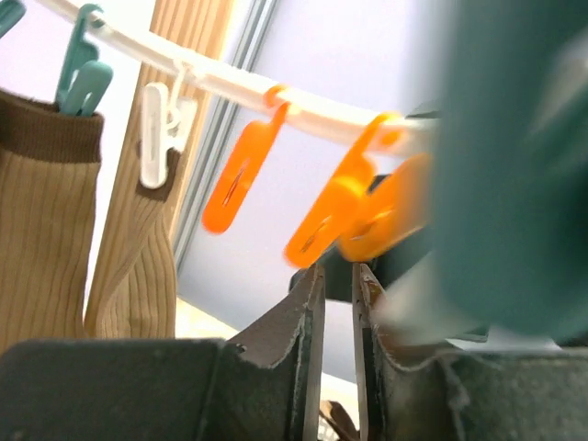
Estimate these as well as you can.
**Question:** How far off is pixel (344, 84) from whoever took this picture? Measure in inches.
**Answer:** It's 27.1 in away.

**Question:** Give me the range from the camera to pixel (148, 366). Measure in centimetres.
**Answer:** Looks like 3.8 cm.

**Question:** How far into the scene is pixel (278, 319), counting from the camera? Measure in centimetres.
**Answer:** The depth is 9.4 cm.

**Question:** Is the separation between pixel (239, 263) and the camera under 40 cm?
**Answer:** no

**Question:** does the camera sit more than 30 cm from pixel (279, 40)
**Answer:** yes

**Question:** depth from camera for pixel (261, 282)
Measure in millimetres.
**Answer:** About 787 mm.

